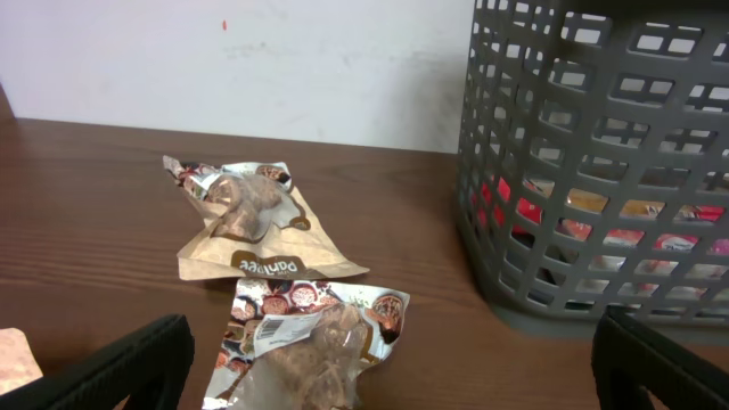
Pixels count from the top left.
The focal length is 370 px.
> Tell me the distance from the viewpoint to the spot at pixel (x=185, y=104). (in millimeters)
It's roughly 587 millimeters from the lens.
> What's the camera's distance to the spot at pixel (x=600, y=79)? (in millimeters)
Close to 181 millimeters.
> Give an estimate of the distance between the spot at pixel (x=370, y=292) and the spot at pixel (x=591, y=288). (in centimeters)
I get 16 centimeters.
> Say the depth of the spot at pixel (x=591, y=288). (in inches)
Looks like 11 inches.
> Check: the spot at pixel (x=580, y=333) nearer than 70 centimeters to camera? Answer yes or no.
Yes.
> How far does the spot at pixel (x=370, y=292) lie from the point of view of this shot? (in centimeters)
Roughly 28 centimeters.
